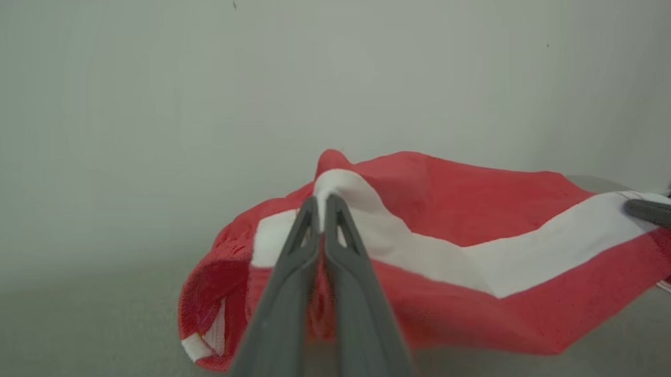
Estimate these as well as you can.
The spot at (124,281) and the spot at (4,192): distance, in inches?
8.9in.

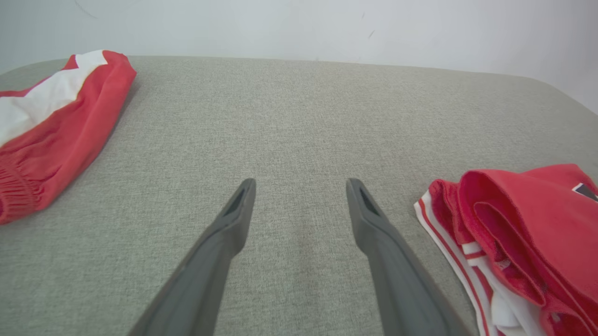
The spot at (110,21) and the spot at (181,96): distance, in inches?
13.2in.

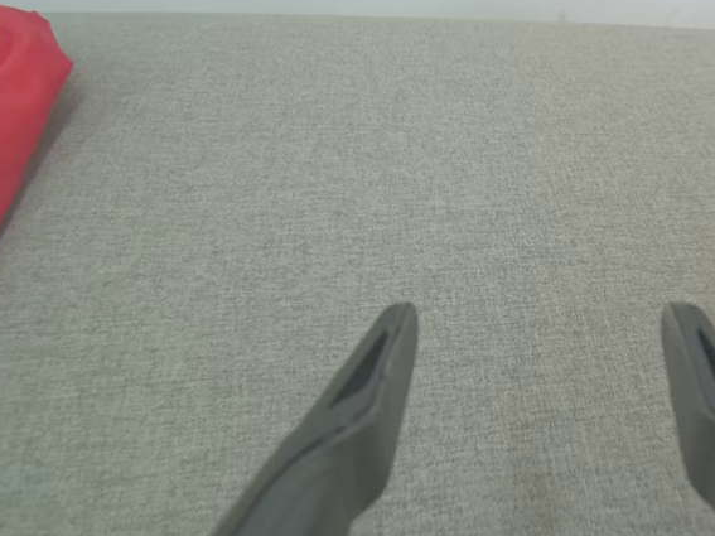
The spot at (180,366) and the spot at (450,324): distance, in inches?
3.0in.

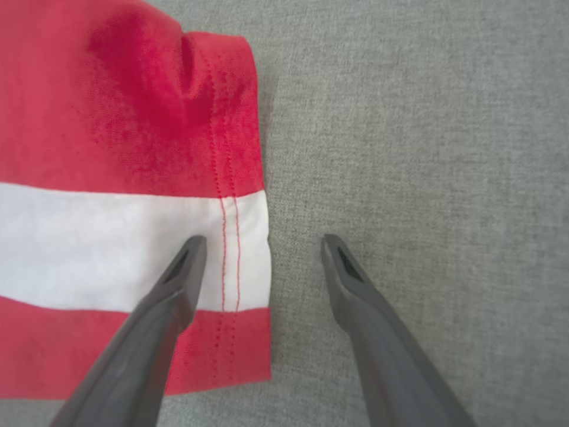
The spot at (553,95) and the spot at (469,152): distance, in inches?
1.3in.

